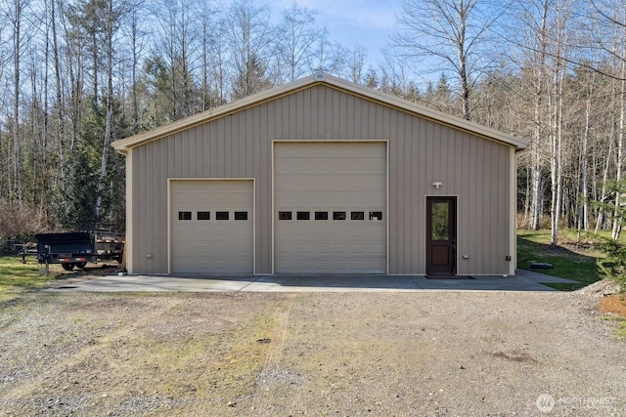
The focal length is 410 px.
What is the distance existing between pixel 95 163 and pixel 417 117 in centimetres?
1734

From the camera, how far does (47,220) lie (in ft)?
61.9

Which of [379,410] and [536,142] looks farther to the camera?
[536,142]

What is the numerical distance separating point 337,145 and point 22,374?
8241 millimetres

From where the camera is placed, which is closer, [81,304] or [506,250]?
[81,304]

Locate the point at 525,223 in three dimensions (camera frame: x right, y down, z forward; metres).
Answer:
(12.70, 0.88, 24.62)

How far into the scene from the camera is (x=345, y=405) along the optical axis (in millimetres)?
3248

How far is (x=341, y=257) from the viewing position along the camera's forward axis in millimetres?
10578

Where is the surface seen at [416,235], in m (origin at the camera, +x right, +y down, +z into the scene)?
(2.60, 0.69, 10.40)

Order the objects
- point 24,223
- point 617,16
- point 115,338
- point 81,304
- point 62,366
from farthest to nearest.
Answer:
point 24,223 → point 617,16 → point 81,304 → point 115,338 → point 62,366

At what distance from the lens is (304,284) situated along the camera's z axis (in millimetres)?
9188

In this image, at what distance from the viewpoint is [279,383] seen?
12.1 feet

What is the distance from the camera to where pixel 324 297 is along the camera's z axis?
25.5 feet

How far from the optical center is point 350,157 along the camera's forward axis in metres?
10.7

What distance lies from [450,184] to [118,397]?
8908 mm

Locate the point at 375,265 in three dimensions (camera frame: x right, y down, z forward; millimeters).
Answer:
(1591, 1453, 10562)

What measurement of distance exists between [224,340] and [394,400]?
237 cm

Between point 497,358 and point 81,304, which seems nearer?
point 497,358

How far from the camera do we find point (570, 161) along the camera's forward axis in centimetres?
2359

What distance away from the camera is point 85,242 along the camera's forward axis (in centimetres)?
1093

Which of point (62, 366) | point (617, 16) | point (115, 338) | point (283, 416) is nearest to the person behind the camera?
point (283, 416)

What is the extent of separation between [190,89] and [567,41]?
20.9 m

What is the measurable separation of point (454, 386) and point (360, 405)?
37.4 inches
